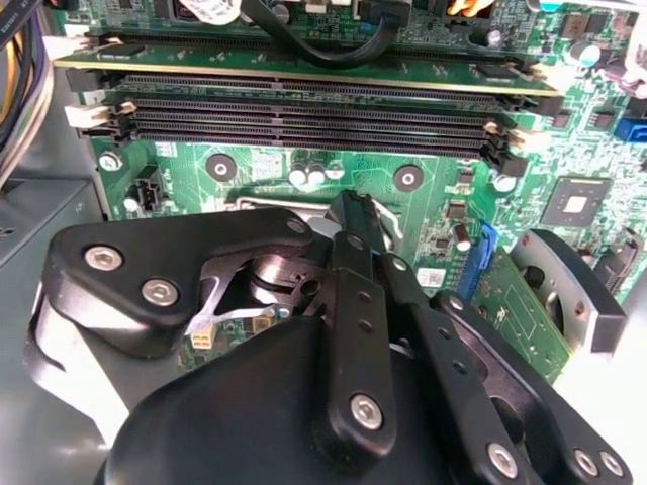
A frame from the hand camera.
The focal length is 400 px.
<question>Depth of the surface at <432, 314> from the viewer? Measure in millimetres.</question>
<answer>approx. 99 mm</answer>
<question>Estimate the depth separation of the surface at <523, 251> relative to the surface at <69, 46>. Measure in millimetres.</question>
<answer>approx. 31 mm</answer>
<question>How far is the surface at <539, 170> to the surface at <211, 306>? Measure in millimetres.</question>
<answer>approx. 136 mm</answer>
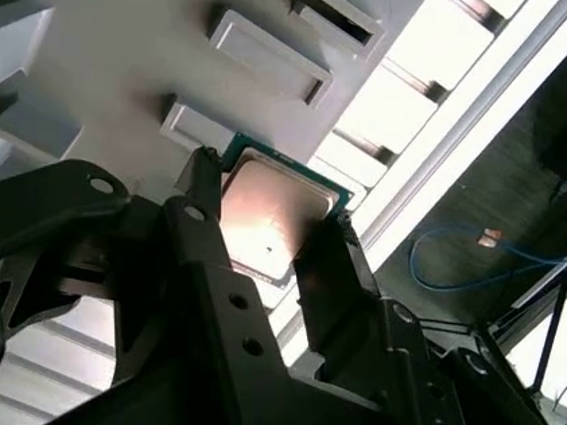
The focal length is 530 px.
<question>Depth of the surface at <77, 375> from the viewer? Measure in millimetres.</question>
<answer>approx. 343 mm</answer>
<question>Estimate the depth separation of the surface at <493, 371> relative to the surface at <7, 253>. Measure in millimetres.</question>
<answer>approx. 37 mm</answer>
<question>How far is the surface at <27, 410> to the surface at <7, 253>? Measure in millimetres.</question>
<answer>approx. 336 mm</answer>
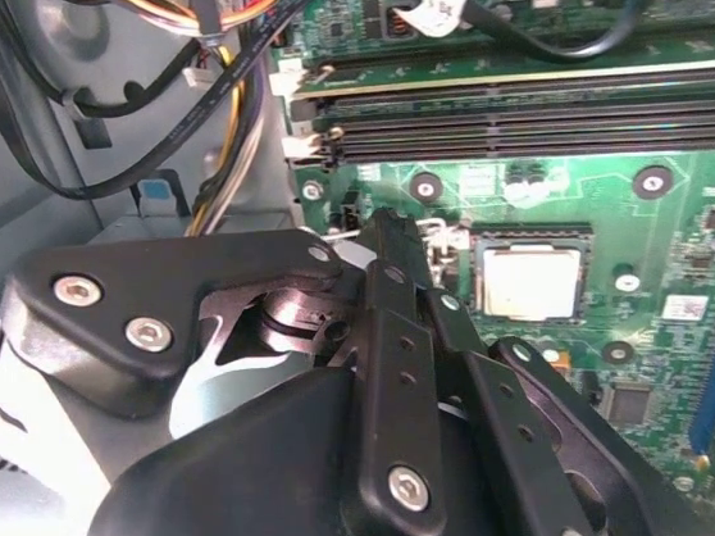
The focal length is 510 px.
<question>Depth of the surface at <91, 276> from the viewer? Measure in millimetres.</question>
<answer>approx. 74 mm</answer>
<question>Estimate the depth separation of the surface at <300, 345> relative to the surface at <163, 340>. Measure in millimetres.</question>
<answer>approx. 42 mm</answer>
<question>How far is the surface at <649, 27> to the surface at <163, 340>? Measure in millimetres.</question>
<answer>approx. 154 mm</answer>
